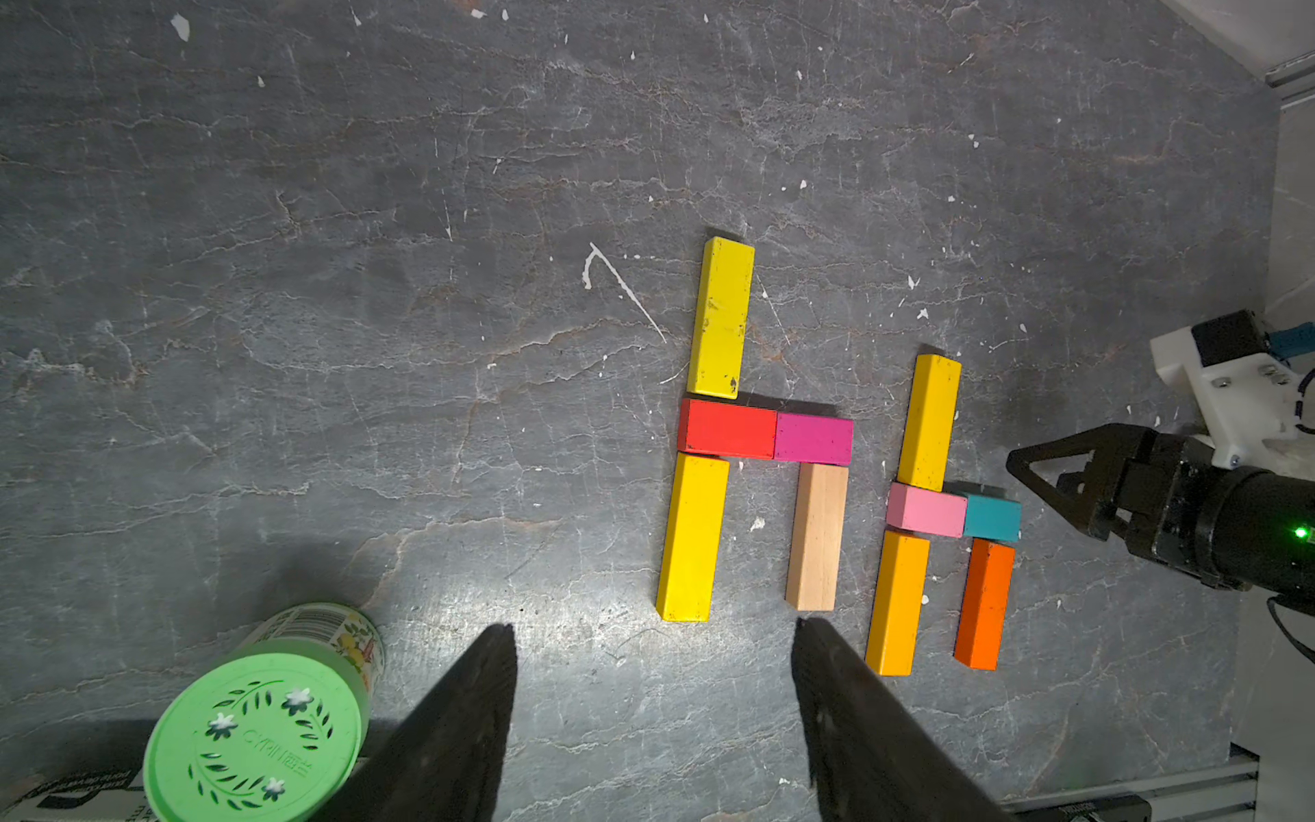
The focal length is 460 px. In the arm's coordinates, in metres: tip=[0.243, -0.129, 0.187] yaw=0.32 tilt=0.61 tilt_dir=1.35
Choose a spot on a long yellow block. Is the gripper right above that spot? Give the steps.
Long yellow block: pixel (700, 472)
Going straight down, the gripper lands at: (551, 505)
Offset right in the image: about 0.084 m
Offset up in the image: about 0.015 m
Image right, in the arm's axes = (cos(yaw), sin(yaw)) = (cos(0.32), sin(0.32)) = (0.949, 0.315)
Image up, in the arm's axes = (-sin(yaw), cos(yaw)) = (-0.315, 0.949)
Move = offset right * image right + offset up * image up = 0.084 * (0.949, 0.315) + 0.015 * (-0.315, 0.949) = (0.075, 0.041) m
Target = tip + move = (0.243, -0.129) + (0.075, 0.041) = (0.318, -0.088) m
Distance to move = sqrt(0.075^2 + 0.041^2) = 0.085 m
Lined up (within 0.02 m)? 0.085 >= 0.02, so no
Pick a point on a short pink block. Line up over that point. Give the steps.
Short pink block: pixel (924, 512)
Going straight down, the gripper lands at: (551, 505)
Offset right in the image: about 0.259 m
Offset up in the image: about -0.019 m
Image right, in the arm's axes = (cos(yaw), sin(yaw)) = (cos(0.32), sin(0.32)) = (0.949, 0.315)
Image up, in the arm's axes = (-sin(yaw), cos(yaw)) = (-0.315, 0.949)
Move = offset right * image right + offset up * image up = 0.259 * (0.949, 0.315) + (-0.019) * (-0.315, 0.949) = (0.252, 0.064) m
Target = tip + move = (0.243, -0.129) + (0.252, 0.064) = (0.495, -0.065) m
Distance to move = sqrt(0.252^2 + 0.064^2) = 0.260 m
Lined up already (within 0.02 m)? 0.260 >= 0.02, so no
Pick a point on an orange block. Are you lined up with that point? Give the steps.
Orange block: pixel (993, 557)
Going straight down, the gripper lands at: (551, 505)
Offset right in the image: about 0.330 m
Offset up in the image: about -0.056 m
Image right, in the arm's axes = (cos(yaw), sin(yaw)) = (cos(0.32), sin(0.32)) = (0.949, 0.315)
Image up, in the arm's axes = (-sin(yaw), cos(yaw)) = (-0.315, 0.949)
Move = offset right * image right + offset up * image up = 0.330 * (0.949, 0.315) + (-0.056) * (-0.315, 0.949) = (0.331, 0.051) m
Target = tip + move = (0.243, -0.129) + (0.331, 0.051) = (0.574, -0.078) m
Distance to move = sqrt(0.331^2 + 0.051^2) = 0.335 m
Lined up (within 0.02 m)? 0.335 >= 0.02, so no
